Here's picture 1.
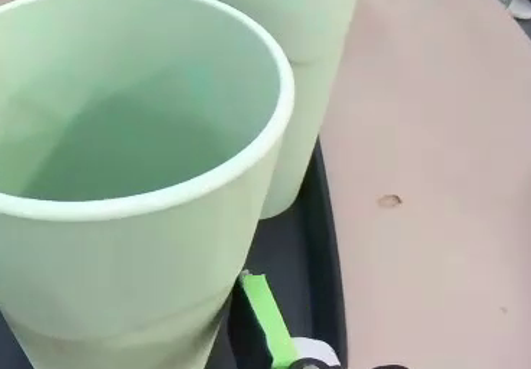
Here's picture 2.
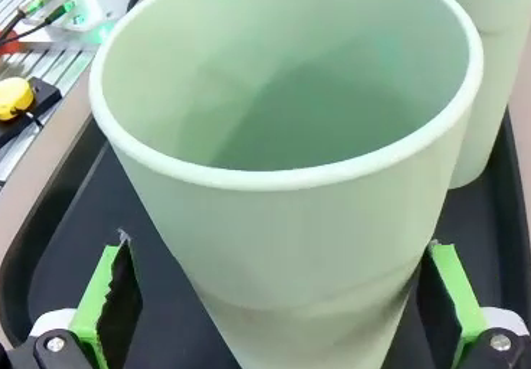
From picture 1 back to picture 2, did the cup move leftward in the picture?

No.

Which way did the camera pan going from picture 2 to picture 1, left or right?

Right.

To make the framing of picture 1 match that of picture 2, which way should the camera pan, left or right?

Left.

